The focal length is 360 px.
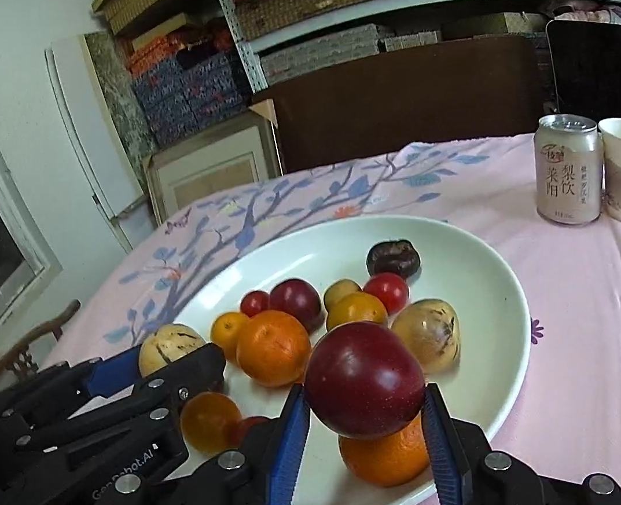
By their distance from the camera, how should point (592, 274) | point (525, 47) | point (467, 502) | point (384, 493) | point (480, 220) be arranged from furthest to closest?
point (525, 47)
point (480, 220)
point (592, 274)
point (384, 493)
point (467, 502)

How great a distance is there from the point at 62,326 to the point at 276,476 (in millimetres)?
1030

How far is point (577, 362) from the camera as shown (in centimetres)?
15.2

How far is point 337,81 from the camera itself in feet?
3.294

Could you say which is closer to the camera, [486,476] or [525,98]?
[486,476]

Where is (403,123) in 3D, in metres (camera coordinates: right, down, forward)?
(0.261, -0.388, 0.984)

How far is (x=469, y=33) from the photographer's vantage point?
0.867 metres

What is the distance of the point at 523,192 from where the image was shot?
0.316 metres

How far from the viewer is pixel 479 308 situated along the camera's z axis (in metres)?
0.199

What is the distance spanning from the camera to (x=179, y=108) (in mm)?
1332

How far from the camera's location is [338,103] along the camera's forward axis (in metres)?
1.033

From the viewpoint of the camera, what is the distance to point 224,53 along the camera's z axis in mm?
1150

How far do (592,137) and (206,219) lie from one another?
1.670 feet

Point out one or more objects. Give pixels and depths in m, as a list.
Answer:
- dark red plum (364, 379): 0.100 m

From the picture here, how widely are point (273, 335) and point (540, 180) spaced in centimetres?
25.6

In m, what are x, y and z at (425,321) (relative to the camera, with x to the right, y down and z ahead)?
(0.058, 0.035, 0.173)

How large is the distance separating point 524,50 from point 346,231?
0.879 metres
